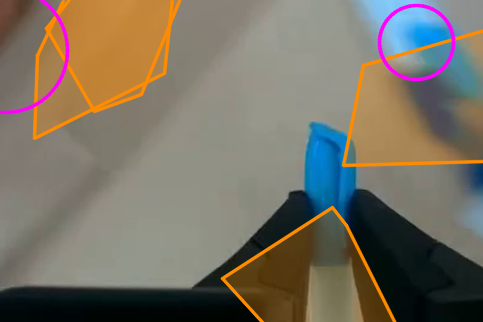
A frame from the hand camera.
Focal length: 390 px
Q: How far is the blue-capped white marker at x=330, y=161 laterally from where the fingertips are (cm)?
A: Just about 0.3 cm right.
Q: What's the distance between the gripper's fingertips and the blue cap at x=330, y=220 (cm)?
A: 1.4 cm in a straight line.
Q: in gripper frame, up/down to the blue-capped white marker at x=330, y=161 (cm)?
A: Moving 1.6 cm up aligns it.
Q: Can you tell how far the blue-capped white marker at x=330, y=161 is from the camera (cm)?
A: 10.1 cm.
